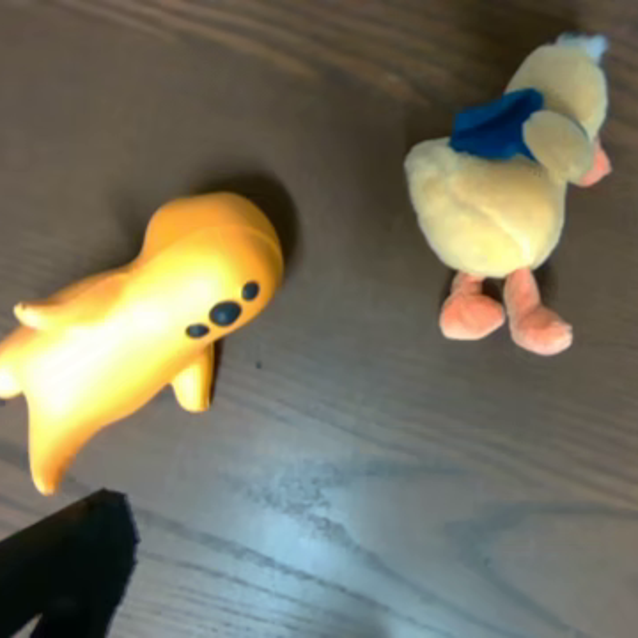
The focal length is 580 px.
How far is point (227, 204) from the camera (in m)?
0.25
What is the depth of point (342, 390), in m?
0.30
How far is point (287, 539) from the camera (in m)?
0.30
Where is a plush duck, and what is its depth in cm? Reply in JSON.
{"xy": [491, 174], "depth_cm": 24.3}
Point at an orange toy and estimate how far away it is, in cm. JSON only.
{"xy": [117, 337], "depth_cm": 23.9}
